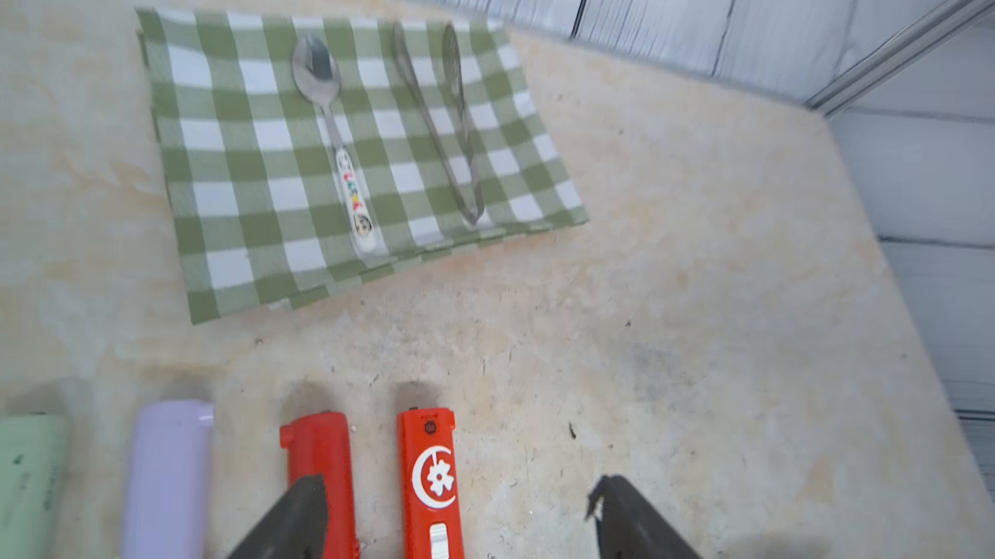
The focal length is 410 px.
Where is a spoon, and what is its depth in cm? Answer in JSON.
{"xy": [315, 69], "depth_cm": 32.4}
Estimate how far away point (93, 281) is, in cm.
24.7
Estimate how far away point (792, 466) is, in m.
0.366
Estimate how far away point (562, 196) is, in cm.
36.4
